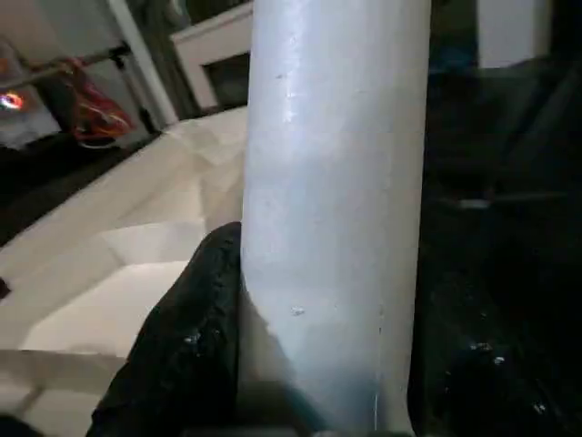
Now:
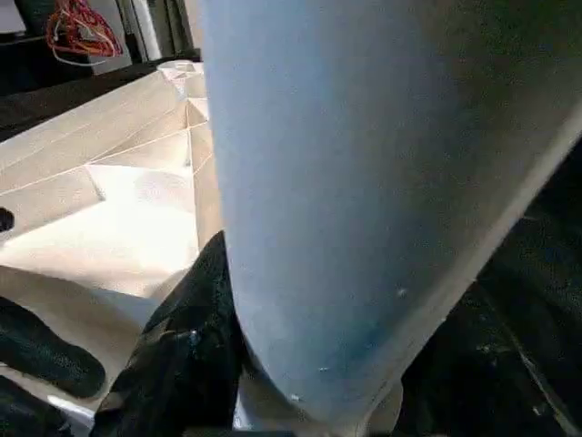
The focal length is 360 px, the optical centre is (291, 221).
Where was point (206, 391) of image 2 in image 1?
on the gripper
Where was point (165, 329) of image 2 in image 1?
on the gripper
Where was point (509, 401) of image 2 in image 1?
on the gripper
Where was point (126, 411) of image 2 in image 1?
on the gripper
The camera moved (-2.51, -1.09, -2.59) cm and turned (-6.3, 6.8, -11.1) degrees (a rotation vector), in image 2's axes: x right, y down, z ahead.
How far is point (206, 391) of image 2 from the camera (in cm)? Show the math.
Same point in image 1: it moves with the camera, so can't triangulate
Depth by eye ≈ 7.3 cm
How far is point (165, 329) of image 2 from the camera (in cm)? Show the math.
Same point in image 1: it moves with the camera, so can't triangulate
Depth by eye ≈ 7.2 cm
